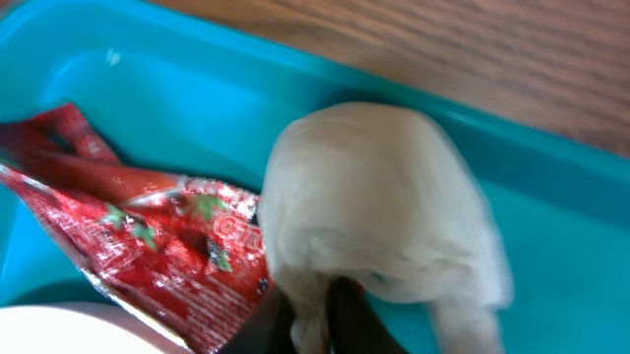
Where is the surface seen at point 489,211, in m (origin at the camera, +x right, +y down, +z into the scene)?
(0.056, 0.012, 0.101)

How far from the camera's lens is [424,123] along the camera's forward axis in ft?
0.296

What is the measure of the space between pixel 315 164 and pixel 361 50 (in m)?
0.047

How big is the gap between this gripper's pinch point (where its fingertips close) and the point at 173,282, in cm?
4.6

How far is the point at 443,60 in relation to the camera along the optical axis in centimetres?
10.3

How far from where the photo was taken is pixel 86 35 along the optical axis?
0.389 feet

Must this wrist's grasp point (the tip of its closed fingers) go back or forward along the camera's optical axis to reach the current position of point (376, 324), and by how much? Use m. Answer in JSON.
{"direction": "back", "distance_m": 0.030}

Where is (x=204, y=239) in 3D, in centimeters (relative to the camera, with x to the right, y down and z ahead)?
(-3.6, 2.1, 10.6)

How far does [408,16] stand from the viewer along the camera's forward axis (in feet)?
0.343

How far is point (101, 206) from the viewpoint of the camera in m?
0.100

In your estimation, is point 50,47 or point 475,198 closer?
point 475,198

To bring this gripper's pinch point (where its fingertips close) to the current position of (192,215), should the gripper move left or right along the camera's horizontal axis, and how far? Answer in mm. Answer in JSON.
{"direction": "left", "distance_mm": 40}

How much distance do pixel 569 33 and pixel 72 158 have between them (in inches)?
6.46

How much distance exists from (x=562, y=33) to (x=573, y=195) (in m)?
0.049

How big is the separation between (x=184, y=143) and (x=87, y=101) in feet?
0.152

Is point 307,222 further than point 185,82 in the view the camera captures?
No

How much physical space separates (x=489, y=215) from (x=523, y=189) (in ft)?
0.041

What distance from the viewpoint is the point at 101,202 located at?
0.331 feet

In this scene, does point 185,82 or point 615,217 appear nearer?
point 615,217

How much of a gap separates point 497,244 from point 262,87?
0.303 feet

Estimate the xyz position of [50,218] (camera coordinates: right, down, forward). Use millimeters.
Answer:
(-84, 14, 102)

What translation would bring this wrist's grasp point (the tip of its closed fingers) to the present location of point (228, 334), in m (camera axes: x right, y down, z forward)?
(-0.027, 0.017, 0.008)

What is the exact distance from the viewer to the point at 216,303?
4.10 inches

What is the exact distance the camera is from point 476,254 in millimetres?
92

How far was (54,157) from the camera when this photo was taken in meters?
0.106
